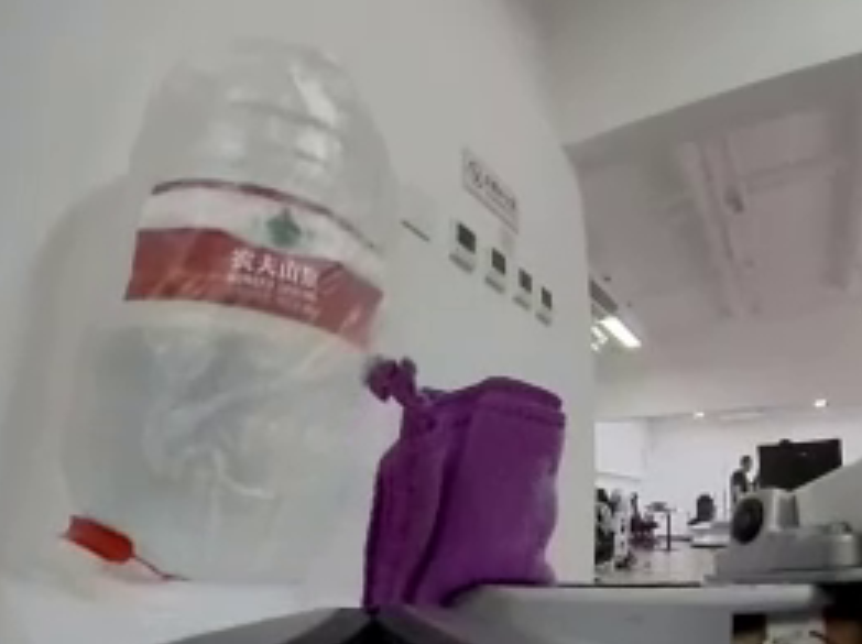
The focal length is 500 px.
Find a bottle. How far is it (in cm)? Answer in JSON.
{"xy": [216, 450], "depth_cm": 30.7}
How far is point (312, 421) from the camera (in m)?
0.34
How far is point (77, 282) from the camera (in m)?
0.46
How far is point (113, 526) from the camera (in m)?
0.31
